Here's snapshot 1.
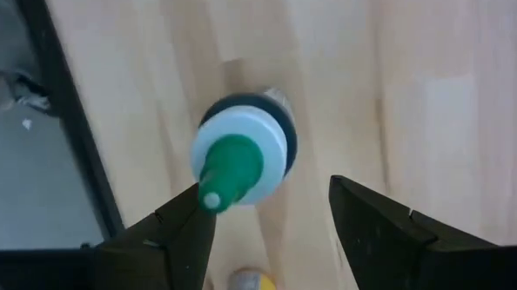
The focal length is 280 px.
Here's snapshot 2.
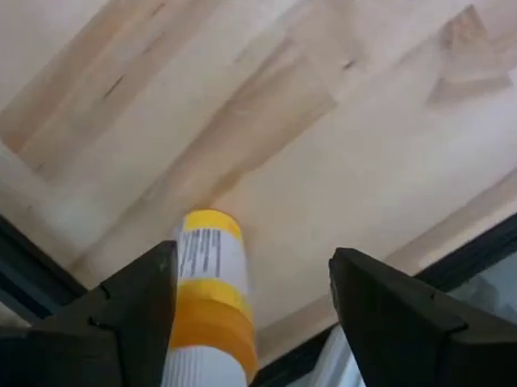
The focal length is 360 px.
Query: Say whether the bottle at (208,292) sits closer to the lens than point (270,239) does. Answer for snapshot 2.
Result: Yep.
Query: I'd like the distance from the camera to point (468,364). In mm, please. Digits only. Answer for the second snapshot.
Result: 59
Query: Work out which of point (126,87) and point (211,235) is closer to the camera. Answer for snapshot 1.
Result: point (211,235)
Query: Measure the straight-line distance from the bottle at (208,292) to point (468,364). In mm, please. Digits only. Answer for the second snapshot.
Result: 73
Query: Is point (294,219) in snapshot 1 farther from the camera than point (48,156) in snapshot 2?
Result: Yep.
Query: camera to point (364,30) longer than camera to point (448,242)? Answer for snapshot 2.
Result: Nope.
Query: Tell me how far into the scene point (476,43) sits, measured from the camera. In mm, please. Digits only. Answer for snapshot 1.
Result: 145
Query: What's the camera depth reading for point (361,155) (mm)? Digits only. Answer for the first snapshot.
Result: 166
